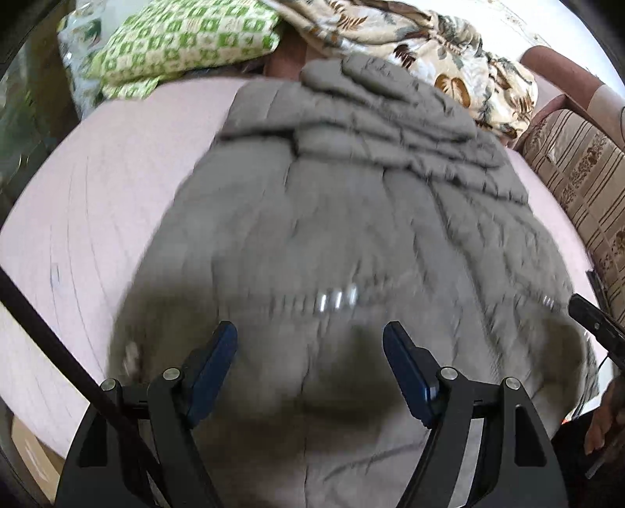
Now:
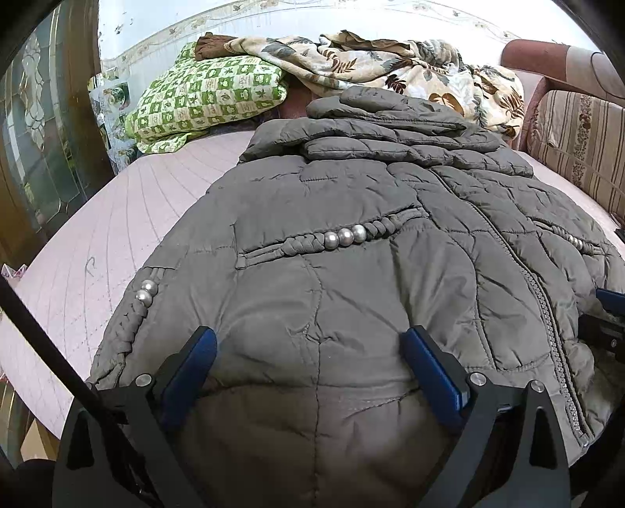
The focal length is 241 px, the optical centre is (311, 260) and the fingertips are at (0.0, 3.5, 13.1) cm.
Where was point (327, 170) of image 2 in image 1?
[318, 185]
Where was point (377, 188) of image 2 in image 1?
[374, 230]
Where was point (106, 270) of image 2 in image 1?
[74, 291]
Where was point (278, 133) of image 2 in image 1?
[265, 113]
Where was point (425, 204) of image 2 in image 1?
[421, 260]
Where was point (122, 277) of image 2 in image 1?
[93, 307]
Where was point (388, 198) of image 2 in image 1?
[386, 252]
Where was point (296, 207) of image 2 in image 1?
[284, 249]
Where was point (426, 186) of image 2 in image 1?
[424, 228]
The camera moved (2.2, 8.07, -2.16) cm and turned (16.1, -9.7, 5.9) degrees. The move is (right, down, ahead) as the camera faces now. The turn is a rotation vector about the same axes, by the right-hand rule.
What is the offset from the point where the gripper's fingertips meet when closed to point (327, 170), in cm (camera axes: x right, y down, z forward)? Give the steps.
Match in image 1: (318, 185)
Lens distortion: small
Corrected for the turn = (318, 185) rotated by (-16.1, 9.7, -5.9) degrees = (354, 252)
Disparity in y = 252 - 170 = 82 px
Pixels from centre = 252 - 260 = -8 px
Depth = (focal length * move down - pixels from centre * move ahead) / disparity = (241 * 8.07 - (-8) * (-2.16)) / 82 = (1944.87 - 17.28) / 82 = 1927.59 / 82 = 23.5 cm
Right of the camera: about 1.6 cm
Down from the camera: about -9.2 cm
Offset = (right, down, depth) - fingertips = (1.6, -9.2, 23.5) - (0.0, 3.5, 13.1) = (1.6, -12.7, 10.4) cm
If I closed now, would that point be between the fingertips? no
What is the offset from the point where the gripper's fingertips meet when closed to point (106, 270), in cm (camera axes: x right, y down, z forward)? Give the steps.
Match in image 1: (74, 291)
Lens distortion: too large to triangulate
Depth: about 18.2 cm
Right of the camera: about -21.1 cm
Down from the camera: about 1.0 cm
Offset = (right, down, depth) - fingertips = (-21.1, 1.0, 18.2) - (0.0, 3.5, 13.1) = (-21.1, -2.5, 5.1) cm
If I closed now, would that point be between the fingertips? no
